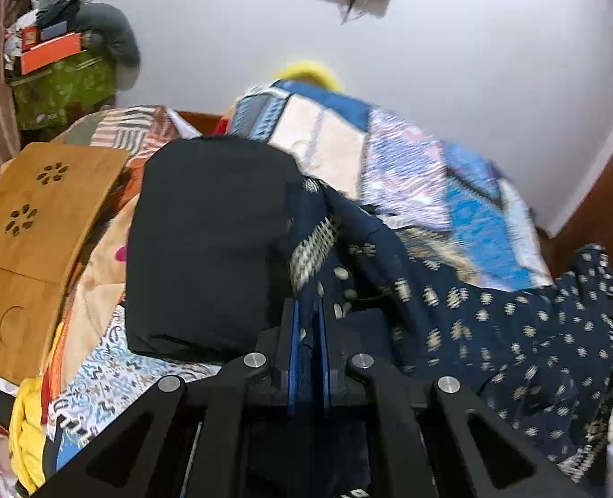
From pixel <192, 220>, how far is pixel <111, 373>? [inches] ~6.2 inches
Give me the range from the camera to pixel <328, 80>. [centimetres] ~106.0 centimetres
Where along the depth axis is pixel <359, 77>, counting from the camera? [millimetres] ~1055 millimetres
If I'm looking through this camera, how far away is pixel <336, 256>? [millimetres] ~137 millimetres
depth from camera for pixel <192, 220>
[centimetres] ~22.0 centimetres
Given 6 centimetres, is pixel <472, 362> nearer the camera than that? No
